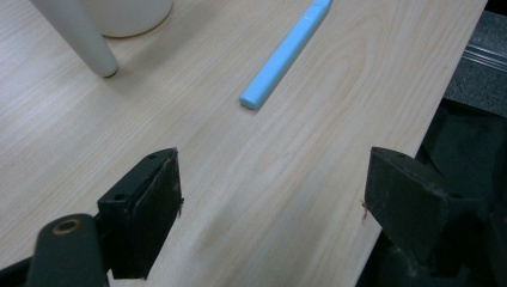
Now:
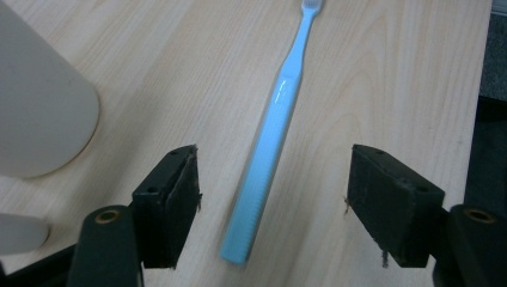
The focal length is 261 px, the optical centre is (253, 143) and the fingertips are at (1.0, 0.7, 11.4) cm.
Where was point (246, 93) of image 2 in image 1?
[283, 15]
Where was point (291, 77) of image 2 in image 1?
[320, 5]
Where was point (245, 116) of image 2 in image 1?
[279, 28]
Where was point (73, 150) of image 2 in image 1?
[148, 23]
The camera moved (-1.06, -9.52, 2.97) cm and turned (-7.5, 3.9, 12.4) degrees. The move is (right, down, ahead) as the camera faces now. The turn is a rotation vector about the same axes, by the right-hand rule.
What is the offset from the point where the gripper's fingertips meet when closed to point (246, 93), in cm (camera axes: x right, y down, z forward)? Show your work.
Match in image 1: (283, 15)
Lens distortion: small
Without the rotation = (283, 15) rotated by (7.5, -3.9, -12.4) degrees = (233, -32)
Shift in y = -32 - 93 = -125 px
Pixels from centre = -32 - 143 = -175 px
Depth = (focal length * move down - pixels from centre * move ahead) / shift = (261 * (-9.52) - (-175) * 2.97) / (-125) = (-2484.72 - (-519.75)) / (-125) = -1964.97 / (-125) = 15.7 cm
Right of the camera = (x - centre x) * depth / focal length = (246 - 253) * 15.7 / 261 = -0.4 cm
Down from the camera = (y - centre y) * depth / focal length = (93 - 143) * 15.7 / 261 = -3.0 cm
From the fingertips = (right, down, depth) - fingertips = (-0.4, -3.0, 15.7) - (1.0, 0.7, 11.4) = (-1.4, -3.7, 4.3) cm
Between the fingers? no
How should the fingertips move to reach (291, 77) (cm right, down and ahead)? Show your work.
Match in image 1: (320, 5)
Lens distortion: small
Without the rotation = (320, 5) rotated by (7.5, -3.9, -12.4) degrees = (269, -51)
Shift in y = -51 - 77 = -128 px
Pixels from centre = -51 - 143 = -194 px
Depth = (focal length * move down - pixels from centre * move ahead) / shift = (261 * (-9.52) - (-194) * 2.97) / (-128) = (-2484.72 - (-576.18)) / (-128) = -1908.54 / (-128) = 14.9 cm
Right of the camera = (x - centre x) * depth / focal length = (291 - 253) * 14.9 / 261 = 2.2 cm
Down from the camera = (y - centre y) * depth / focal length = (77 - 143) * 14.9 / 261 = -3.8 cm
From the fingertips = (right, down, depth) - fingertips = (2.2, -3.8, 14.9) - (1.0, 0.7, 11.4) = (1.2, -4.5, 3.5) cm
Between the fingers? no
